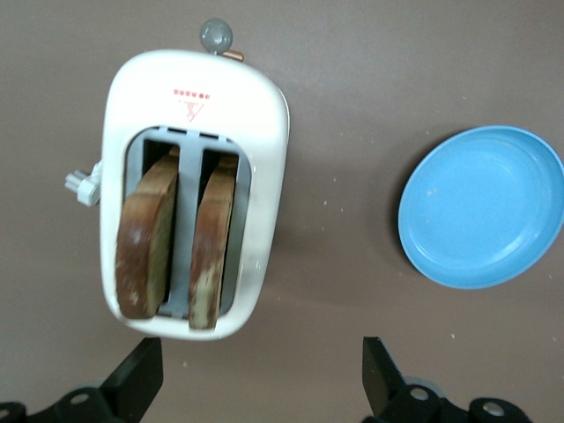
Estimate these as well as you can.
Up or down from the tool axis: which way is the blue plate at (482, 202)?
up
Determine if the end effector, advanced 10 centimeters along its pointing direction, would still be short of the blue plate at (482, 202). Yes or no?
yes
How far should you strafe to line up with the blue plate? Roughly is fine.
25 centimeters to the right
